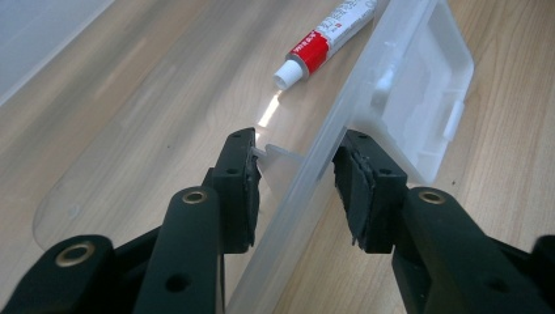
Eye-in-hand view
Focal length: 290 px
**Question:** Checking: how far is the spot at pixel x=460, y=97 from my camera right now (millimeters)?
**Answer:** 129 millimeters

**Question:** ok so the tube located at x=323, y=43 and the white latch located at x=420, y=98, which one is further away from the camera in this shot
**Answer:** The tube

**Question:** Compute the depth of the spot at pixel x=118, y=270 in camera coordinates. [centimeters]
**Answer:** 5.9 centimeters

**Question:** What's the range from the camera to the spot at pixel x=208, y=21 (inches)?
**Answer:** 9.9 inches

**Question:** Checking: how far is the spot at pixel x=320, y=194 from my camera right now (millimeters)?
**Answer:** 172 millimeters

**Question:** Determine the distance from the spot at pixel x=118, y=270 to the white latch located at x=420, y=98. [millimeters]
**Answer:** 122 millimeters

